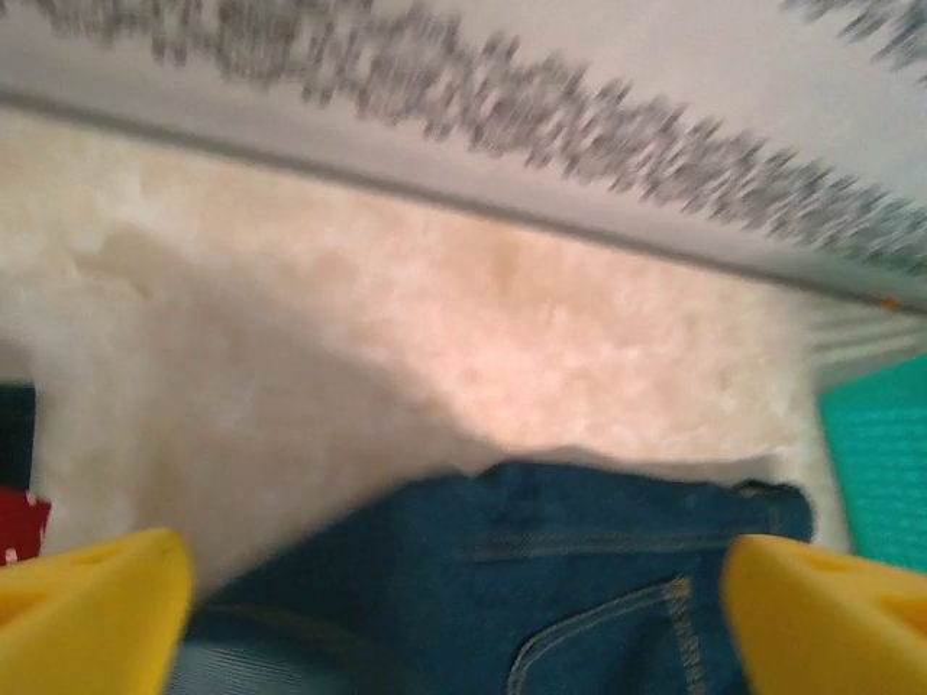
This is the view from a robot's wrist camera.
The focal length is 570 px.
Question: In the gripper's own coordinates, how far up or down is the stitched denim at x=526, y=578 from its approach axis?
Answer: 15.8 cm down

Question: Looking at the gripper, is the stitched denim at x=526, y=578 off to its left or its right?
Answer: right

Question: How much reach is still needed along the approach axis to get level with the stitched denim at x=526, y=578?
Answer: ~14.0 cm

